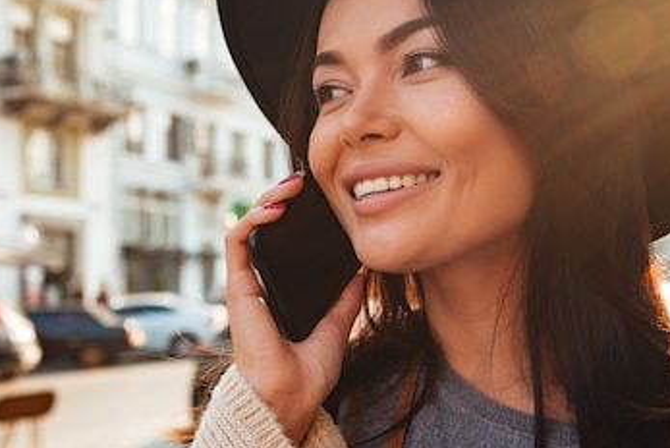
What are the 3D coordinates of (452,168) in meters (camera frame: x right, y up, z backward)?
(0.15, 0.07, -1.40)

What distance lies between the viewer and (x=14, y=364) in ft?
56.1

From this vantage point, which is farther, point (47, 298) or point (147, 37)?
point (147, 37)

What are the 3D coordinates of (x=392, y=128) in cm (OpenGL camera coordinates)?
(8, 13, -140)

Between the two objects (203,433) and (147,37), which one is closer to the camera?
(203,433)

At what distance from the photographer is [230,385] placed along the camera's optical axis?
136 cm

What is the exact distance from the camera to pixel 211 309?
24172mm

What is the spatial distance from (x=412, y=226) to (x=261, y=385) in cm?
29

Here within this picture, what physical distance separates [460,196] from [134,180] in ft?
106

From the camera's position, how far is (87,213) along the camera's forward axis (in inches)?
1186

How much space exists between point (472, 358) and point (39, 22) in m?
29.0

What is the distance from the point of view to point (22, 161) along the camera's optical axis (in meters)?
27.8

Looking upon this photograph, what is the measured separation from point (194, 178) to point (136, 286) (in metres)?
4.51

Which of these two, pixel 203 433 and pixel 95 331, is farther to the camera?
pixel 95 331

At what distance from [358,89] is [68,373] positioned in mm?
18874

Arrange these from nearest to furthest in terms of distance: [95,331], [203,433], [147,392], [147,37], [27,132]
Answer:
1. [203,433]
2. [147,392]
3. [95,331]
4. [27,132]
5. [147,37]

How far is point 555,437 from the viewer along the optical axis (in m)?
1.47

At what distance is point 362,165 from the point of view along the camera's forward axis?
1.42 meters

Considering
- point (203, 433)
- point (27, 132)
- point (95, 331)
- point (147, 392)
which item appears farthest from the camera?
point (27, 132)

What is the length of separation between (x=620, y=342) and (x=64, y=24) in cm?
3018

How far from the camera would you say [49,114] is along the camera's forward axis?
28.6 metres

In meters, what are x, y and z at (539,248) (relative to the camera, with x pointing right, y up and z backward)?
(0.30, -0.04, -1.59)

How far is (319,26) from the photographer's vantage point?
5.26 feet
